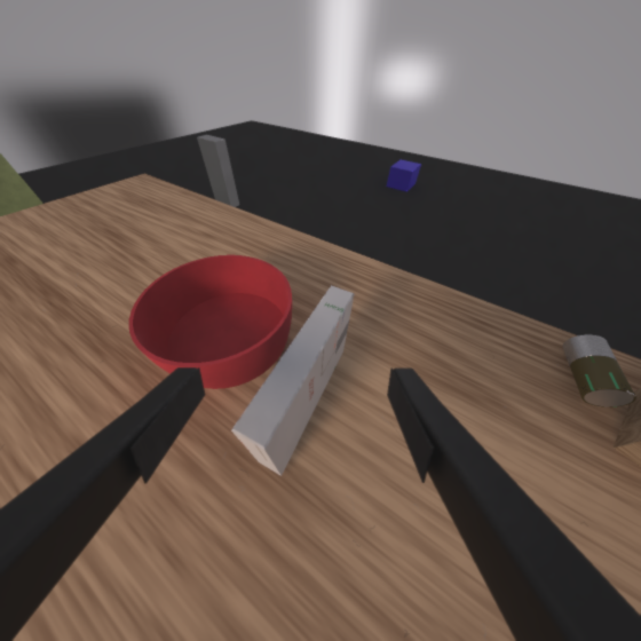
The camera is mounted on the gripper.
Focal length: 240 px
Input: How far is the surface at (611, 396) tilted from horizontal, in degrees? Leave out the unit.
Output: 90
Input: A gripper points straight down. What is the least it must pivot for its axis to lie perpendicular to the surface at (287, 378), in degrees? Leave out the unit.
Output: 0
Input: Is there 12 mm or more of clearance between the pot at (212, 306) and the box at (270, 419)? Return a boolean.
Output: True
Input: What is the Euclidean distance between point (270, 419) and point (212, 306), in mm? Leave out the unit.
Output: 162
